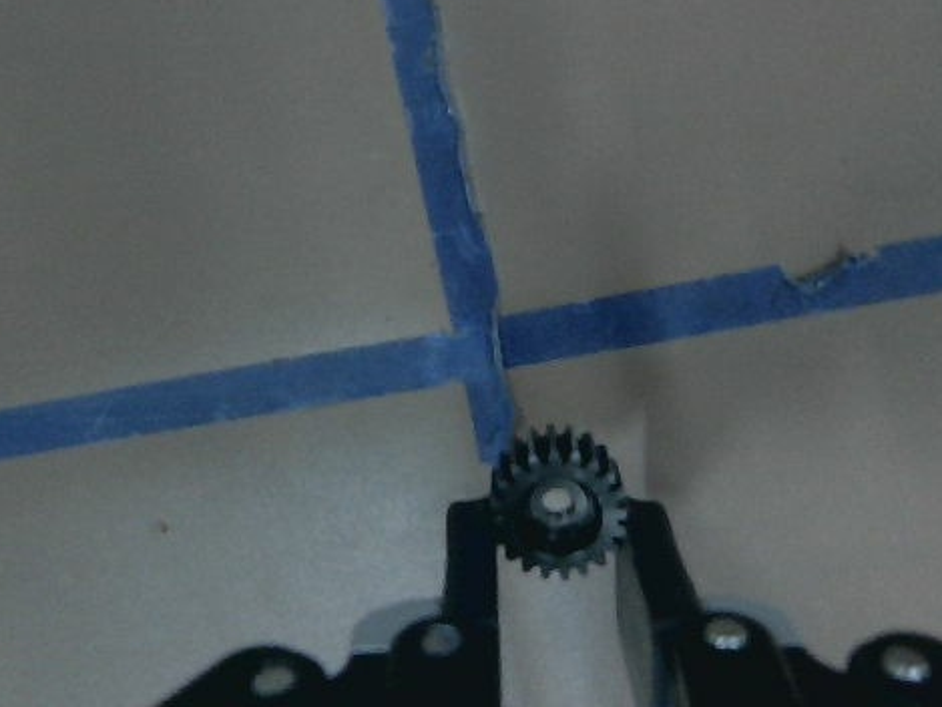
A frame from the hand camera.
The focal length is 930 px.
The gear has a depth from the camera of 0.154m.
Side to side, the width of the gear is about 0.021m.
